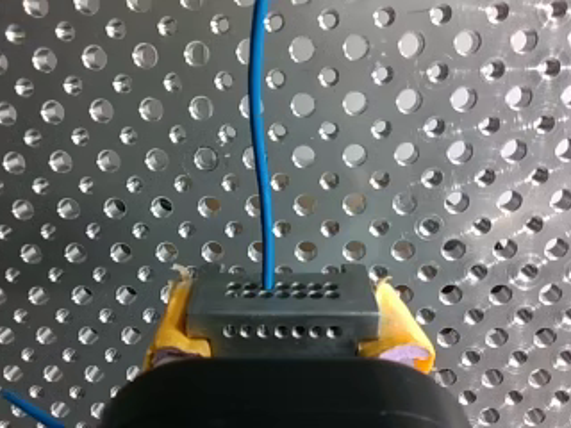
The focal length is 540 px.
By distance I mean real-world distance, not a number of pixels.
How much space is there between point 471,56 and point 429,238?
0.07 m

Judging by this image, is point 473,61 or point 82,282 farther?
point 82,282

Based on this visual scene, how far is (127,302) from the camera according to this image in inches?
9.40

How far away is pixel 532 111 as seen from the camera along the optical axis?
20.6 centimetres

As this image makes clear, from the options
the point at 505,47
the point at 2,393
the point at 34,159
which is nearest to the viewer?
the point at 505,47

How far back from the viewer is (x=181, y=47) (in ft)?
0.68

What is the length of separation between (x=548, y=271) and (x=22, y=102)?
224 mm

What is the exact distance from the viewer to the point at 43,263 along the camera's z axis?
0.769 ft

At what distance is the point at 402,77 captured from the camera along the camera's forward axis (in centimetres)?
20.5

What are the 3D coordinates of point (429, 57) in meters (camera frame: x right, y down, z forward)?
(0.053, -0.058, 0.203)

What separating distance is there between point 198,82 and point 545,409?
206mm

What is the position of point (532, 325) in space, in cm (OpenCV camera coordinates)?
(10.5, 4.8, 23.1)

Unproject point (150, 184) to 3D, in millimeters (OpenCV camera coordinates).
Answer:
(-56, -12, 222)

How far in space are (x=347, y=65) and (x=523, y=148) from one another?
76 millimetres

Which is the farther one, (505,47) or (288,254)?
(288,254)

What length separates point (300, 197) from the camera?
22.2 cm

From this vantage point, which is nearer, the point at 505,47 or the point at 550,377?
the point at 505,47

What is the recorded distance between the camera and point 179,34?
205 mm

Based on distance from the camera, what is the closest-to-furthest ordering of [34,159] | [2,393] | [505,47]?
1. [505,47]
2. [34,159]
3. [2,393]

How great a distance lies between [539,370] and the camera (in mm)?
237

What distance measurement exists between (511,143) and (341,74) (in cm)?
7.1

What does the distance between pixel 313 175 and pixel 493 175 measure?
2.77 inches

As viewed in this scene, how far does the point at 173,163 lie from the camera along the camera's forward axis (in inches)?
8.61
